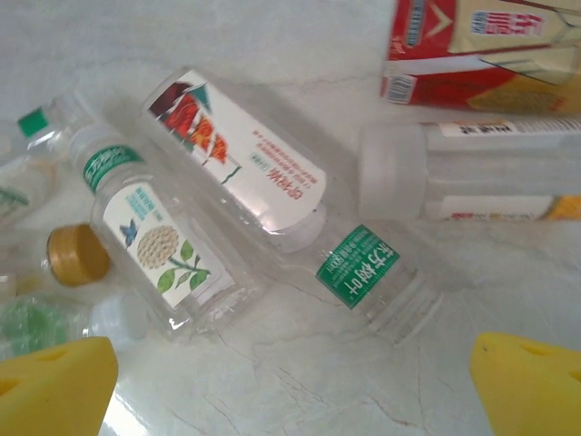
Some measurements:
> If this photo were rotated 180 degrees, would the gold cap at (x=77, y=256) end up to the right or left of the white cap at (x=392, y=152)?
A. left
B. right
B
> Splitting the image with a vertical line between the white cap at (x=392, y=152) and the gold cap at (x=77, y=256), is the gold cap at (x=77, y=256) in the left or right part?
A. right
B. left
B
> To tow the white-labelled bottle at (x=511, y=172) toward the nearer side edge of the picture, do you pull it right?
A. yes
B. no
A
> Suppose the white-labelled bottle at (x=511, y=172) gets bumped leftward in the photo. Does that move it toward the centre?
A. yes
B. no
A
